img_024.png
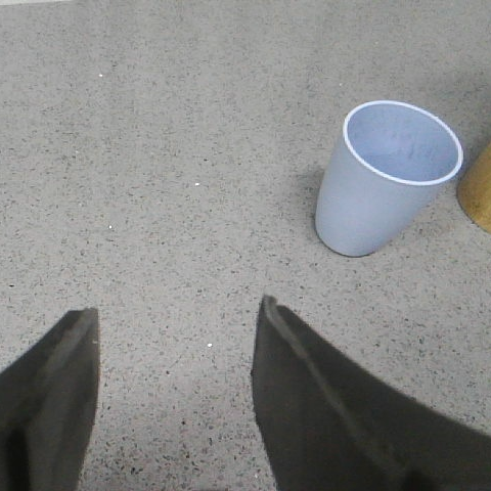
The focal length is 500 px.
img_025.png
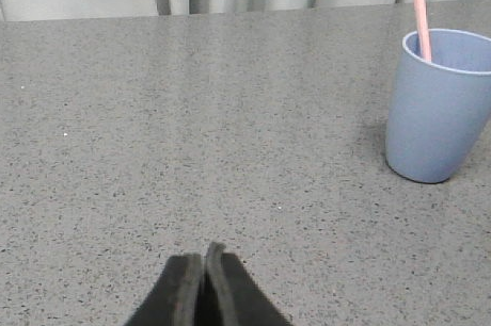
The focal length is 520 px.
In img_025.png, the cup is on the right.
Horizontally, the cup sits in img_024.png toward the right.
